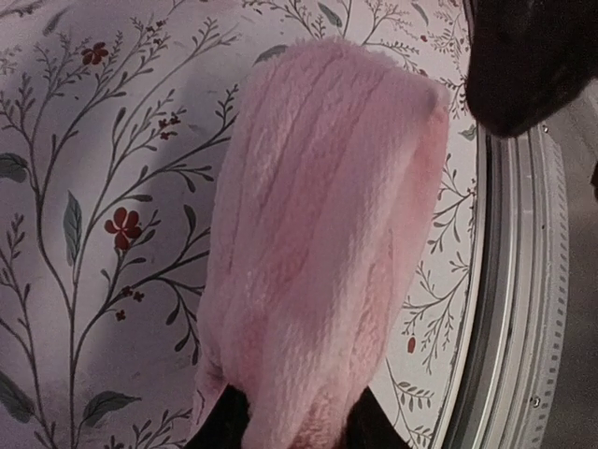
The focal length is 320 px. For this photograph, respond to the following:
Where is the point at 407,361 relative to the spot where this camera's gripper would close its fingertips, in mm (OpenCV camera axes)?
(58, 22, 54)

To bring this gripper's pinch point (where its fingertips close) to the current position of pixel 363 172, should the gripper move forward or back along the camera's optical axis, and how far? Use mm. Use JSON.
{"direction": "back", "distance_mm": 28}

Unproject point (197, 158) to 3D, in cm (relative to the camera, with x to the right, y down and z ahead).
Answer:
(-4.2, -2.6, 12.9)

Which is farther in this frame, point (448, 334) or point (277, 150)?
point (448, 334)

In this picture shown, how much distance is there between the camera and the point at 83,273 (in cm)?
10.2

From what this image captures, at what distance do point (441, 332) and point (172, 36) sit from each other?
0.21m

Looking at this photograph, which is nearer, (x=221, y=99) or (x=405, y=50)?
(x=221, y=99)

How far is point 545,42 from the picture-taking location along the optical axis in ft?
0.10

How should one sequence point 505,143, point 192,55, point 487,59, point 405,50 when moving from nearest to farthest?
point 487,59 → point 192,55 → point 405,50 → point 505,143

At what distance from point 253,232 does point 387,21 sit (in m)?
0.21

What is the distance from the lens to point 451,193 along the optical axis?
18.4 centimetres

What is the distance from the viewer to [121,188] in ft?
0.38

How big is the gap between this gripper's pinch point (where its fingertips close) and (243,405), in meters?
0.03

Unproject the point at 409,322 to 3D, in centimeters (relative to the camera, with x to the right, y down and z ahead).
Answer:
(5.9, 5.3, 15.3)

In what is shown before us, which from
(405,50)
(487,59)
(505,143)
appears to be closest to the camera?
(487,59)

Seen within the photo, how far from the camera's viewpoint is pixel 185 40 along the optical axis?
0.450 ft

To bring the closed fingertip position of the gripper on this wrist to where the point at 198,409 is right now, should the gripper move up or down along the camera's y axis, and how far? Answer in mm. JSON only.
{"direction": "down", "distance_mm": 22}

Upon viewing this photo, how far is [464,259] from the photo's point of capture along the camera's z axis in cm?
17.8

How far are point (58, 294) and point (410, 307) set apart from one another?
162 mm

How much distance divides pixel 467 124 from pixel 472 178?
0.148 feet

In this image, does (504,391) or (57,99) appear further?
(504,391)

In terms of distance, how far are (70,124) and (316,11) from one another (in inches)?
6.23

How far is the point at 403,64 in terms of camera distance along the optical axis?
194 mm

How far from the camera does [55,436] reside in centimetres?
8.2

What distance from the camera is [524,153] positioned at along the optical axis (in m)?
0.24

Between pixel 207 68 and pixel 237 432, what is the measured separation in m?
0.15

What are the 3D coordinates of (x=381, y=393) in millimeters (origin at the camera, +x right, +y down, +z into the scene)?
(43, 86, 139)
